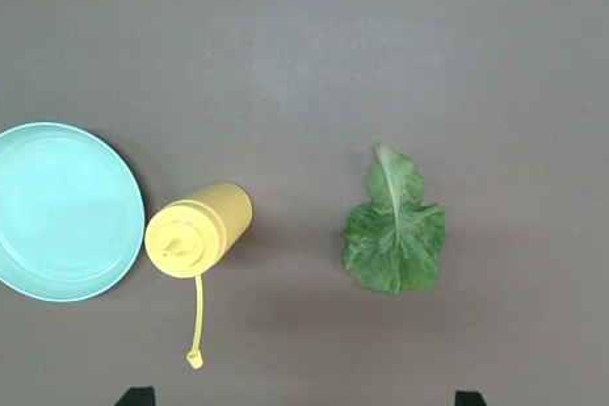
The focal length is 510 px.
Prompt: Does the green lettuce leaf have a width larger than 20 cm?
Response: Nope.

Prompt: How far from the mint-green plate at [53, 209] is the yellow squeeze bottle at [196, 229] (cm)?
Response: 26.1 cm.

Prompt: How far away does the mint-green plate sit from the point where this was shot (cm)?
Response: 56.6 cm.

